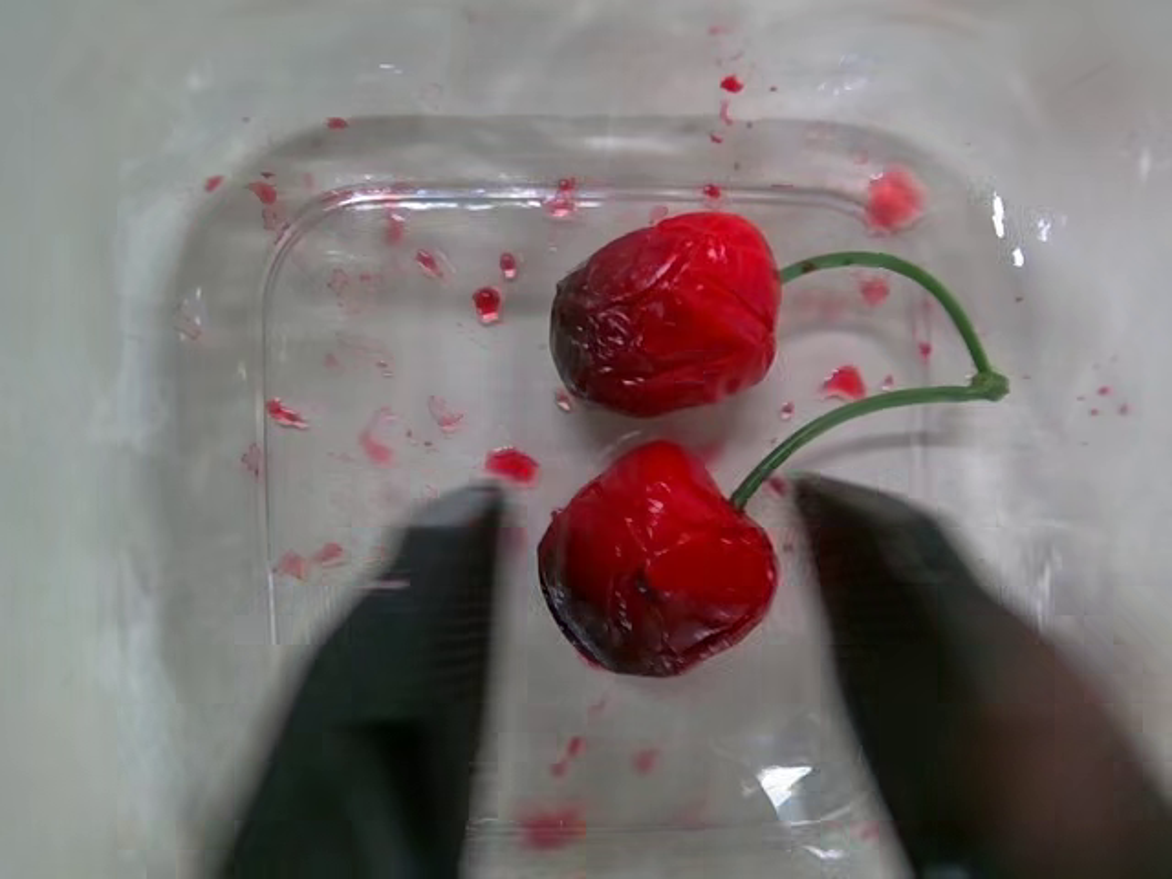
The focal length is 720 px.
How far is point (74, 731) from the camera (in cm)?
10.7
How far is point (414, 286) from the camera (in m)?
0.108
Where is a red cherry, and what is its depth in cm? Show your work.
Position in the image: (665, 319)
Opposite edges: (553, 356), (779, 280)
Span in the image = √((779 − 553)² + (356 − 280)²) = 238 px
Real span ≈ 3.1 cm
Depth = focal length × real span / span in the image = 720 × 3.1 / 238 = 9.4 cm
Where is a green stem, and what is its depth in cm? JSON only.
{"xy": [986, 385], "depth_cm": 10.9}
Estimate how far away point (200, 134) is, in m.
0.105
